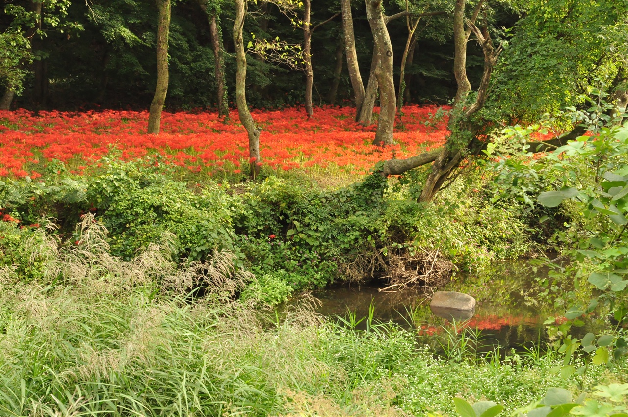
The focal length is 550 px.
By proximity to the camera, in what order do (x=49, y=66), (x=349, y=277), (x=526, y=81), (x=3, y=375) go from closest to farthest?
(x=3, y=375)
(x=526, y=81)
(x=349, y=277)
(x=49, y=66)

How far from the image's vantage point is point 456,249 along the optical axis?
9.84m

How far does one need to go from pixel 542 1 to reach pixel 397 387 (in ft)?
18.7

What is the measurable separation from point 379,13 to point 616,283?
11253mm

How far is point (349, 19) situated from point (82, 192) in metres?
11.9

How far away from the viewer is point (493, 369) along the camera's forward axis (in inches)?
210

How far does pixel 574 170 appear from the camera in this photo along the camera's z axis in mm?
2961

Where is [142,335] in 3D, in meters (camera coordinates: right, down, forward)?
(-1.12, 0.83, 3.56)

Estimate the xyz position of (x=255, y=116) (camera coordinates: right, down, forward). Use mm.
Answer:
(-1954, -3108, 18328)

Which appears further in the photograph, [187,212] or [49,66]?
[49,66]

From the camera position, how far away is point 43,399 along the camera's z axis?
3551 mm

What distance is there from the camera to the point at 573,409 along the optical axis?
1317 millimetres

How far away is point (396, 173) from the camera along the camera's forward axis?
10000mm

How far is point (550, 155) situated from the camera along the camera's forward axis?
2.40m

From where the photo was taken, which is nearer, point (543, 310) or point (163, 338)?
point (163, 338)

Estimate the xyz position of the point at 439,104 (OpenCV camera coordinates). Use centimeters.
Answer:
(570, -470, 2472)

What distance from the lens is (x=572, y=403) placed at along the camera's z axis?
51.5 inches

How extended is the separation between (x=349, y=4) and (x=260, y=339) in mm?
15117

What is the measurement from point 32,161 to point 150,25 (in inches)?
523

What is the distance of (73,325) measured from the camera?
4.05m

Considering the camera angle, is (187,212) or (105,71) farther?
(105,71)

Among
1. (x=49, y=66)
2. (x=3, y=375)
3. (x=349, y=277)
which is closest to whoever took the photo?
(x=3, y=375)

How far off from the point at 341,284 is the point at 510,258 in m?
4.14
